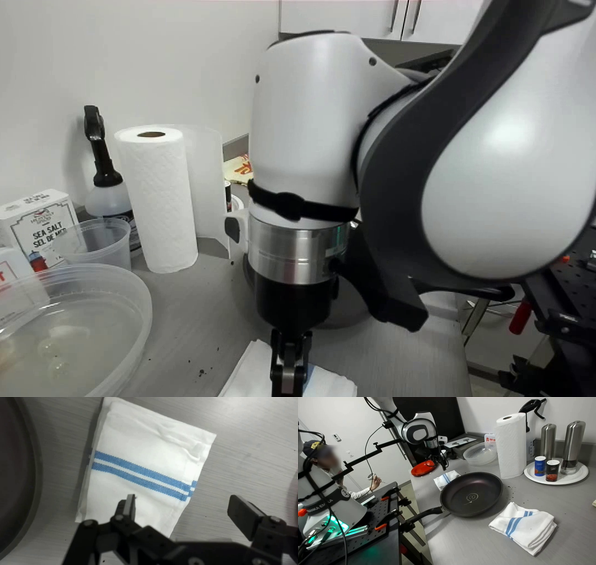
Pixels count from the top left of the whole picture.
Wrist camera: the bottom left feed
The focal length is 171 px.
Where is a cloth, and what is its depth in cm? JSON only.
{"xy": [149, 443], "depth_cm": 23.0}
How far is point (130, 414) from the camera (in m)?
0.21
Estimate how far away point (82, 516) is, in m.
0.25
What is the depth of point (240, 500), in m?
0.14
